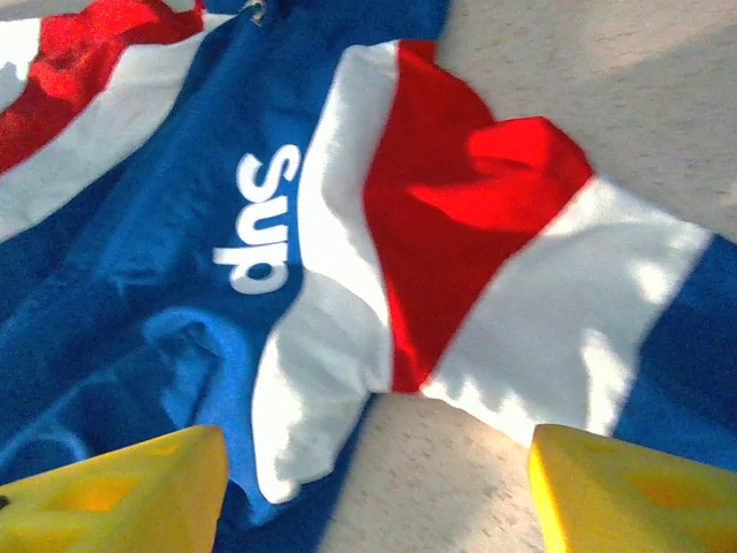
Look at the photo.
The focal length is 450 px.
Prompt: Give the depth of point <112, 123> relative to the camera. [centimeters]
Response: Point <112, 123> appears at a camera distance of 31.6 centimeters.

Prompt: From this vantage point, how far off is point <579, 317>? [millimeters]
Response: From where the picture was taken, point <579, 317> is about 235 millimeters away.

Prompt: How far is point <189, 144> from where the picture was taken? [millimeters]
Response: Point <189, 144> sits 274 millimeters from the camera.

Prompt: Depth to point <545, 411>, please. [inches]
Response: Looking through the camera, point <545, 411> is about 8.4 inches away.

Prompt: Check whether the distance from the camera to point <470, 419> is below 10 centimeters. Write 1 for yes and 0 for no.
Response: 0

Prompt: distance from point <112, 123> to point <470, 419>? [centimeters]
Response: The distance separating point <112, 123> and point <470, 419> is roughly 30.9 centimeters.

